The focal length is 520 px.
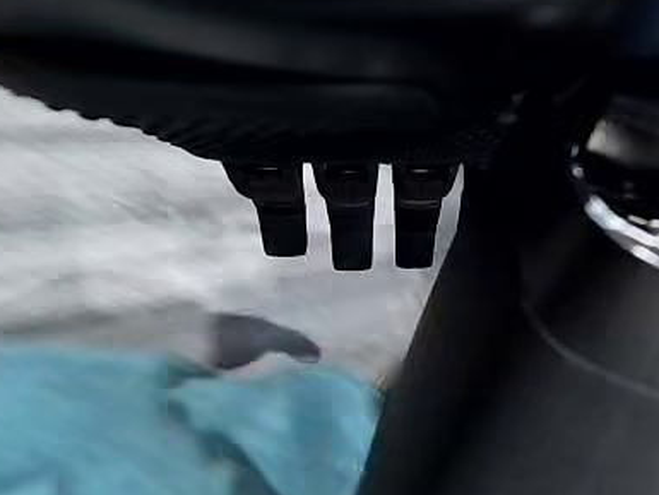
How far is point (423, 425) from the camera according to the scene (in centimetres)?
8.7

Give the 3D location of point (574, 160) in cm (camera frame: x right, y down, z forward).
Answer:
(3.3, -1.2, 6.5)

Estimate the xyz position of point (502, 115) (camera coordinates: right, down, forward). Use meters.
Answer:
(0.024, -0.018, 0.068)

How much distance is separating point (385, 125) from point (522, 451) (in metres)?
0.05

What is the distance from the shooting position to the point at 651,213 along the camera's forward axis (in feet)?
0.21

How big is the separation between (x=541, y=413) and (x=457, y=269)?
24mm

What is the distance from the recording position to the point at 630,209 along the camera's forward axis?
2.62 inches

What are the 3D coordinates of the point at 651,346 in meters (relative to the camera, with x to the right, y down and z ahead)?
(0.039, 0.012, 0.058)

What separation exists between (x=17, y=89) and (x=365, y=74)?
47 mm

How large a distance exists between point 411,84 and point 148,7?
0.098ft

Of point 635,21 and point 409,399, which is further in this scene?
point 409,399

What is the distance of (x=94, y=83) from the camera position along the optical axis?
70 mm

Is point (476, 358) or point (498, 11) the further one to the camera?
point (476, 358)

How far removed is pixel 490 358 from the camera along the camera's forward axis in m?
0.07

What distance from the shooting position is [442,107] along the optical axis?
6.7 cm

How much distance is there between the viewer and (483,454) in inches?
3.02

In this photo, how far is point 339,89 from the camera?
6.3cm

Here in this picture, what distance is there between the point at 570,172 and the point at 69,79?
0.06 metres

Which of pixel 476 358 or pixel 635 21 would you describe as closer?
pixel 635 21

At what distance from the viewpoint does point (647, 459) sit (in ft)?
0.21
